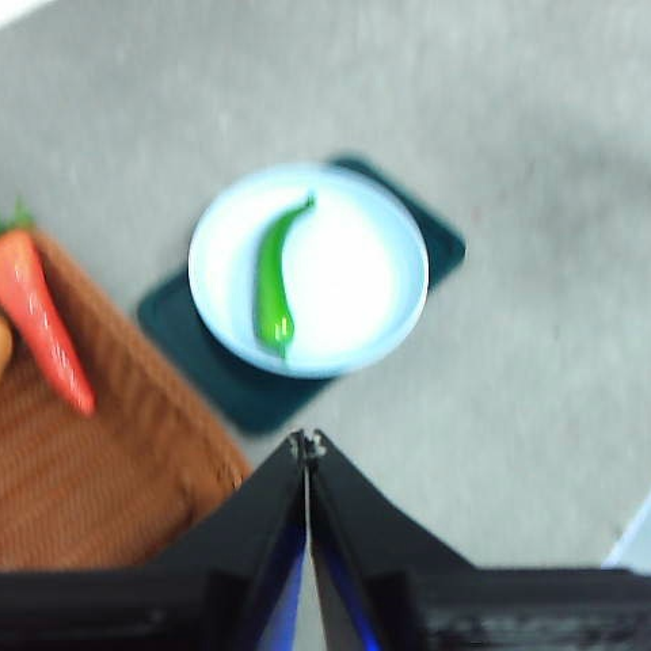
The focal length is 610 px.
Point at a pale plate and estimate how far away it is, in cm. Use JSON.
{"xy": [356, 270], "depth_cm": 55.1}
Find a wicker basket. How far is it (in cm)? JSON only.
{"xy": [15, 484], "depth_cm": 43.6}
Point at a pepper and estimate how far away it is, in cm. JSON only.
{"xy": [274, 322], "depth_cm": 49.6}
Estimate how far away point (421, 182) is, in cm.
61.0
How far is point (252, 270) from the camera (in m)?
0.54
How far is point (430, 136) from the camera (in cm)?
64.0
